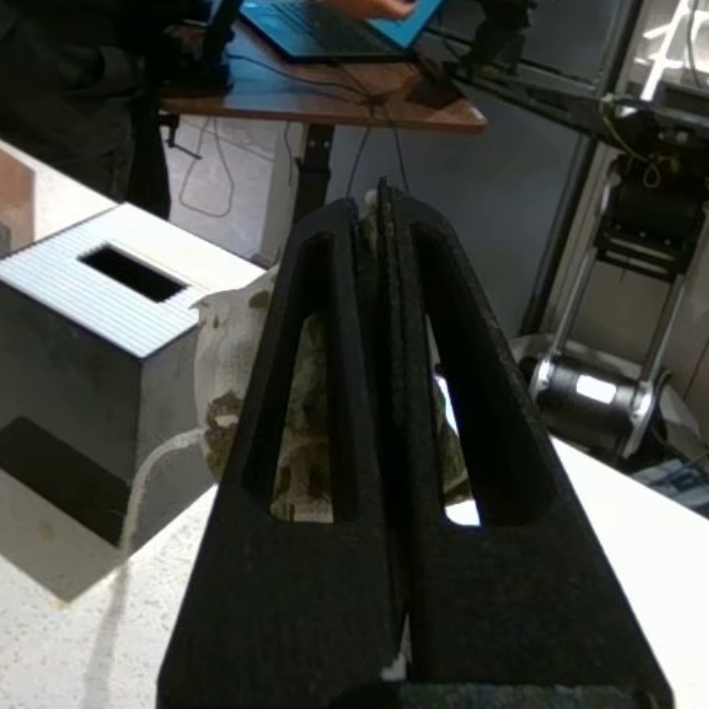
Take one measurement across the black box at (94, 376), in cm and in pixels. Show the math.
True size ≈ 20.5 cm
Opposite edges: (61, 510), (136, 210)
Size in pixels = √((136 − 61)² + (510 − 210)²) = 309 px
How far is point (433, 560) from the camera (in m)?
0.077
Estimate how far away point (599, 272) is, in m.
1.576
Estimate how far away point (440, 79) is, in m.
1.542
